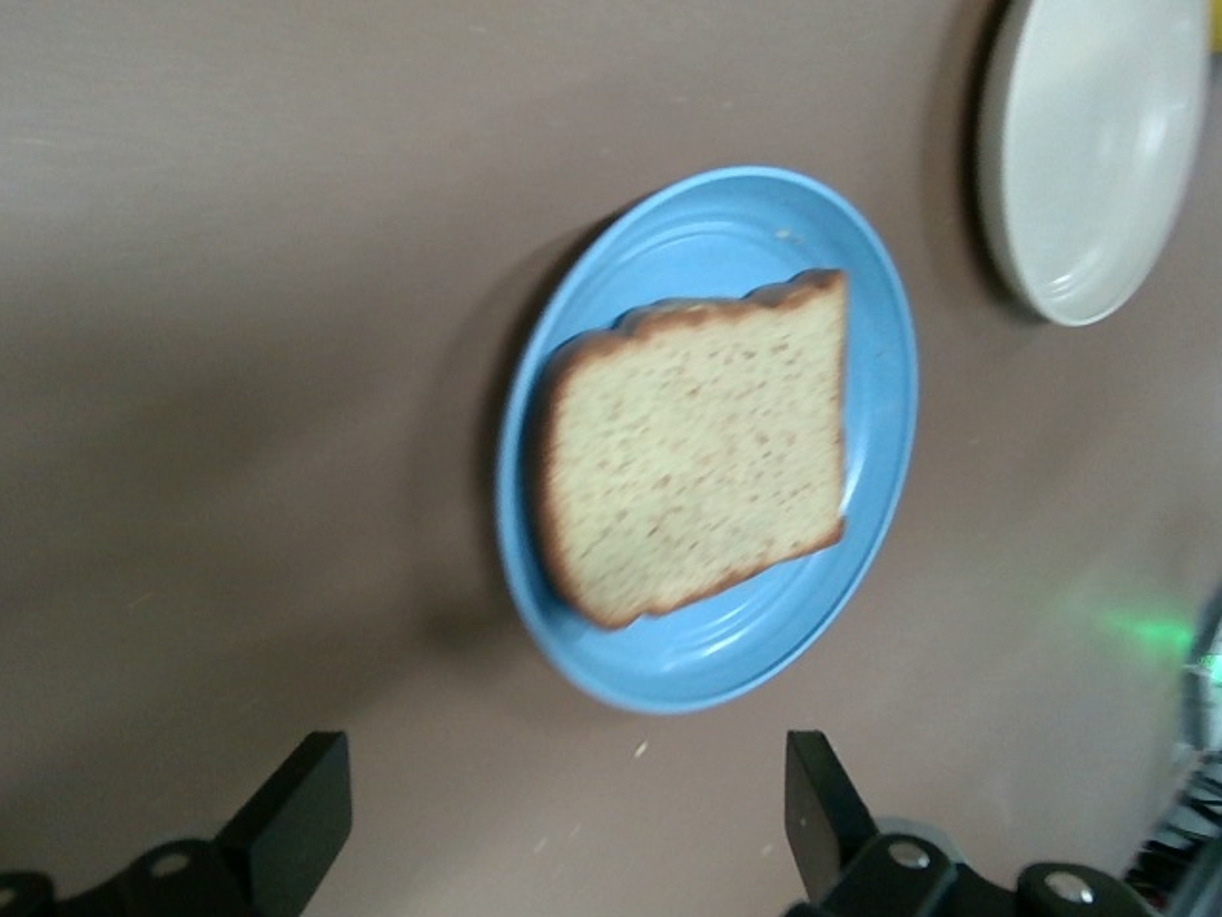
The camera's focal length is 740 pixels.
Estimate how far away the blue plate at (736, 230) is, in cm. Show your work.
Physical size ~ 19.8 cm
Edges: (639, 709), (773, 169)
Size in the image = sqrt((773 - 639)**2 + (709 - 169)**2) = 556 px
Depth = focal length * physical size / size in the image = 740 * 19.8 / 556 = 26.4 cm
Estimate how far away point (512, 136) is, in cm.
22.0
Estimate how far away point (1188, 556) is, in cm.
66.3
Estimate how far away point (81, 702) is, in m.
0.189
